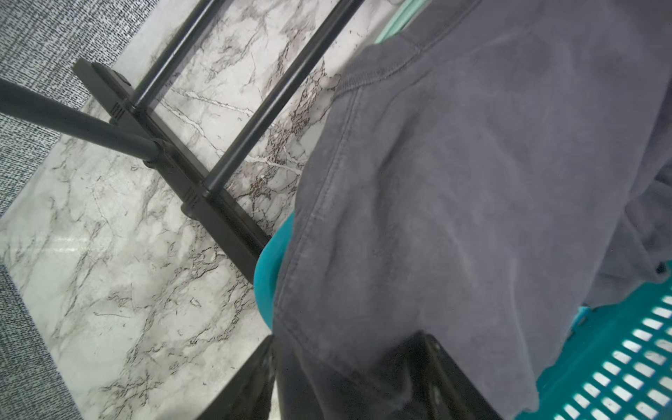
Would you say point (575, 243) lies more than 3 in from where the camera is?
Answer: yes
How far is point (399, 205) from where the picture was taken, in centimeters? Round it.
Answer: 10 cm
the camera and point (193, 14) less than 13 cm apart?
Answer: no
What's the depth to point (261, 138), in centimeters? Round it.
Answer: 27 cm
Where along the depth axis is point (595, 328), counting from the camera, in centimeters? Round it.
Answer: 18 cm
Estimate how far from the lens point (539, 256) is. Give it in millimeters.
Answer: 119 mm
